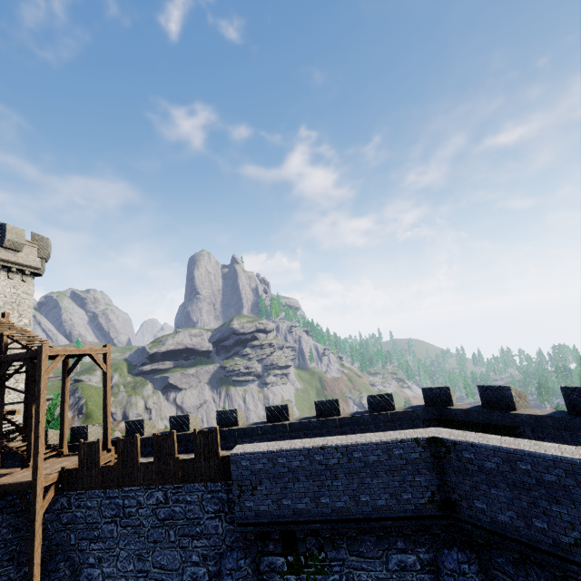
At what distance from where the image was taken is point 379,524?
35.2ft

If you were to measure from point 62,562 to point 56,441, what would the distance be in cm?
839

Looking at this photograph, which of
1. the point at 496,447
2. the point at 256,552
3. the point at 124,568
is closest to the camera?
the point at 496,447

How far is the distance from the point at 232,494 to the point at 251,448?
213 centimetres

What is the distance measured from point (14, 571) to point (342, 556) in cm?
1484

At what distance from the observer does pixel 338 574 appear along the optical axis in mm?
11070

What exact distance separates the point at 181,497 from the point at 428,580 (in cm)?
1009

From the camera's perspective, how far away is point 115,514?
13.1m

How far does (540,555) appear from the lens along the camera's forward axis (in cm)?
832

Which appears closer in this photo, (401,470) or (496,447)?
(496,447)

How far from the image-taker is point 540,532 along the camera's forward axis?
8.24 m

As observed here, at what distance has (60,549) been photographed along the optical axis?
525 inches

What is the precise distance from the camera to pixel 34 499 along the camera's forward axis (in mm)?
12672

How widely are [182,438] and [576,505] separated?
16660 millimetres

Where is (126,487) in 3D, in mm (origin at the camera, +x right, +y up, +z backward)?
(-7469, -8959, -13242)

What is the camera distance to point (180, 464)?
12.9 metres

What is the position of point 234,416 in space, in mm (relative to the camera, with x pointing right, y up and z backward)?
(-3198, -7202, -16641)

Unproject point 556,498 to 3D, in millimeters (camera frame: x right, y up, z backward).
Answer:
(7291, -5721, -7977)

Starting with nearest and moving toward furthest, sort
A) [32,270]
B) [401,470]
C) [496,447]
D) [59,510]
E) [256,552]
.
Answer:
1. [496,447]
2. [401,470]
3. [256,552]
4. [59,510]
5. [32,270]

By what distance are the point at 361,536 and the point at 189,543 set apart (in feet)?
23.7

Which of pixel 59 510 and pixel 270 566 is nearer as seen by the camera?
pixel 270 566

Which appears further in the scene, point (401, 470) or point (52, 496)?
point (52, 496)

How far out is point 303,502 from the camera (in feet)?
37.1
